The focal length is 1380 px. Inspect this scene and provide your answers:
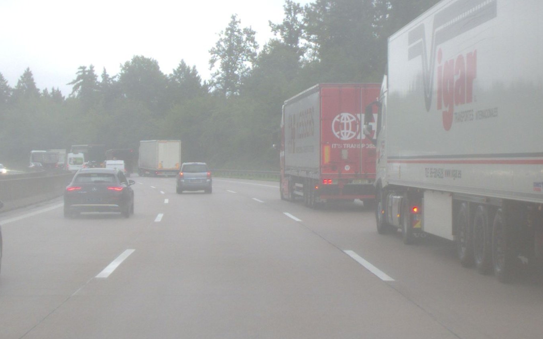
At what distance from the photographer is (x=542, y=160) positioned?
1364cm

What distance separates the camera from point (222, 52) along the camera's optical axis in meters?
41.3

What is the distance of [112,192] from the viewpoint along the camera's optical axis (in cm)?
3623

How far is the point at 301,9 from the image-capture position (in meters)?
41.1

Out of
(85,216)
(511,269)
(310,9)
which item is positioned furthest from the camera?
(310,9)

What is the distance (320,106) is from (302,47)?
1829mm

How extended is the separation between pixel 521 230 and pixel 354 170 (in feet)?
90.7

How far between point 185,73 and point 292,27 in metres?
3.49

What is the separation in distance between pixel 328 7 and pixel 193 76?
4529 mm

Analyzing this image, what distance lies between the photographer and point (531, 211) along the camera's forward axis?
44.4 feet

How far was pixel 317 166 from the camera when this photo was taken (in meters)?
47.2

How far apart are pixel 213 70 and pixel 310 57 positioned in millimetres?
2917

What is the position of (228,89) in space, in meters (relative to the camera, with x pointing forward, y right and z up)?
(41.25, -1.27, 2.37)

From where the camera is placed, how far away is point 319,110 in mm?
41312

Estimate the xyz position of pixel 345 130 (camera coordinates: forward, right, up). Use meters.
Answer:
(41.33, 2.23, 1.17)

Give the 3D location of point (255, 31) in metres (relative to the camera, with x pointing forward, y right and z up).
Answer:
(41.23, -0.47, 4.11)

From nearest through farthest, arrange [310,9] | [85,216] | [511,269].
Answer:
[511,269]
[85,216]
[310,9]

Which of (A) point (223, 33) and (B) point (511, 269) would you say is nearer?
(B) point (511, 269)

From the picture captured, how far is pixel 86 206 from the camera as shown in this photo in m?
36.1

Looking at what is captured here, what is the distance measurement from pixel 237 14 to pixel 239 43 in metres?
0.88

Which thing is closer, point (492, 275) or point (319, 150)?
point (492, 275)

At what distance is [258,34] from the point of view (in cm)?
4123
